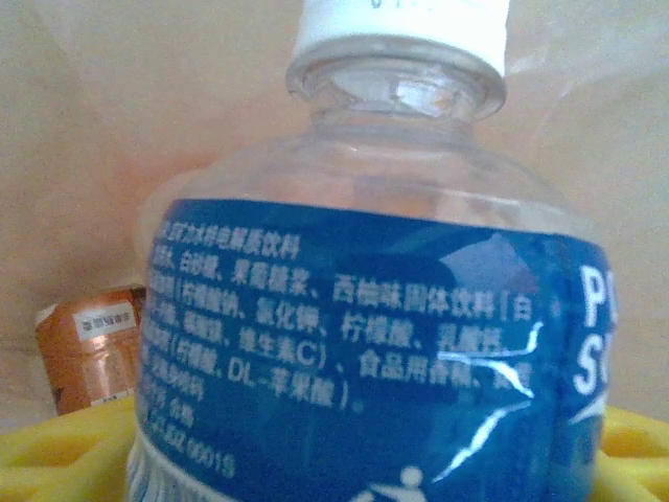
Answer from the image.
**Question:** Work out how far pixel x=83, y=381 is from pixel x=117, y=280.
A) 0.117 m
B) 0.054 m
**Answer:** B

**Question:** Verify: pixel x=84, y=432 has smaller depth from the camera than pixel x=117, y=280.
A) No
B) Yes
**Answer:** B

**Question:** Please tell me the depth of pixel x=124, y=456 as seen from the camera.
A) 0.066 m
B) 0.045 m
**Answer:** A

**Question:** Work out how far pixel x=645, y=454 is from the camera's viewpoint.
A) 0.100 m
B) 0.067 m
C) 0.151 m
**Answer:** B

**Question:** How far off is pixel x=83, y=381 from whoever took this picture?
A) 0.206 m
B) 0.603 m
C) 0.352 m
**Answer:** A

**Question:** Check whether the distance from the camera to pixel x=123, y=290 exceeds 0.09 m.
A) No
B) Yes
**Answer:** B

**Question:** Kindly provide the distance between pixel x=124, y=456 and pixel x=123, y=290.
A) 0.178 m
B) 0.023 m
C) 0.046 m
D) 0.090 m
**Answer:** A

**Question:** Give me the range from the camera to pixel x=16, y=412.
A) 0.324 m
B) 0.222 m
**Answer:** B

